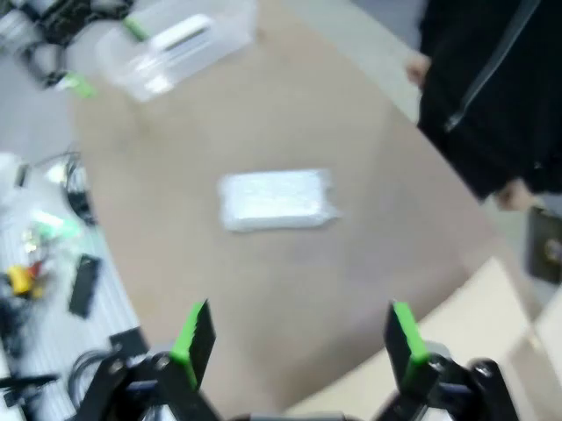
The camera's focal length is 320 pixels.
- Find the depth of the bare white clock at (180, 36). [cm] Return JSON.
- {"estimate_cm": 67.4}
- Find the depth of the surface at (364, 183). [cm] Return JSON.
- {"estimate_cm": 51.2}
- Find the depth of the surface at (378, 32). [cm] Return JSON.
- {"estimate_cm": 178.0}
- Find the depth of the surface at (82, 343). [cm] Return JSON.
- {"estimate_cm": 59.8}
- Find the depth of the surface at (92, 56). [cm] Return JSON.
- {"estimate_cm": 193.2}
- Find the depth of the surface at (496, 132). [cm] Return JSON.
- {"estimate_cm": 47.4}
- i need the depth for the surface at (176, 260)
[cm] Return JSON.
- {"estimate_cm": 49.6}
- The bare white clock at (180, 36) from the surface at (364, 183), distance? [cm] Return JSON.
- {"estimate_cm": 57.6}
